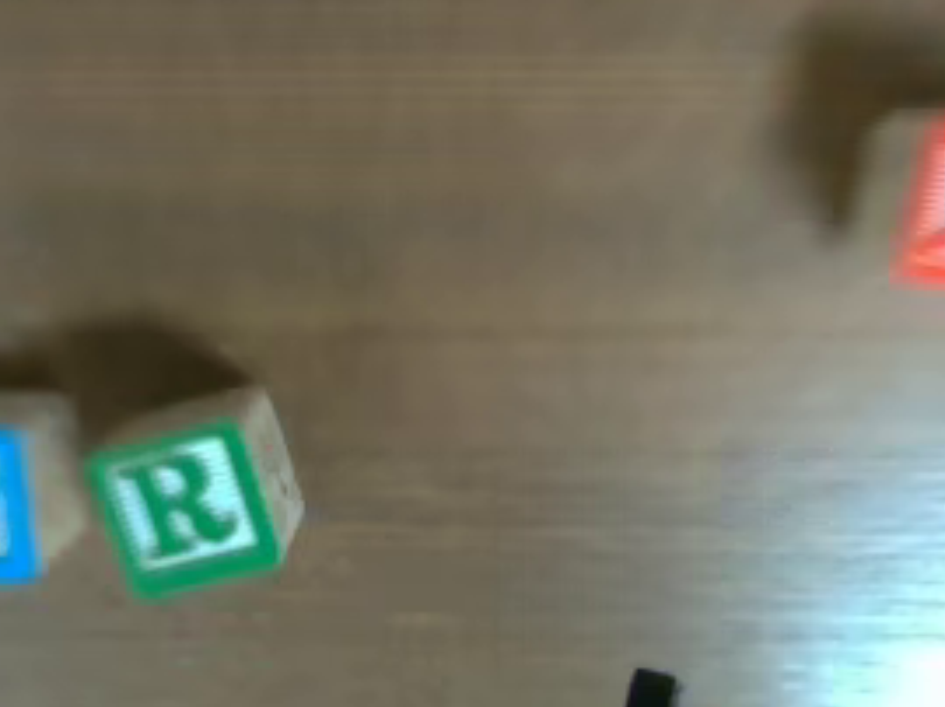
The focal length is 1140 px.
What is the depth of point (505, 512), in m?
0.248
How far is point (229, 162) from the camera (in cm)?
22.9
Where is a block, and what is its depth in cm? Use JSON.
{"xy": [190, 470], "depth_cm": 21.0}
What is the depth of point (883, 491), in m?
0.249
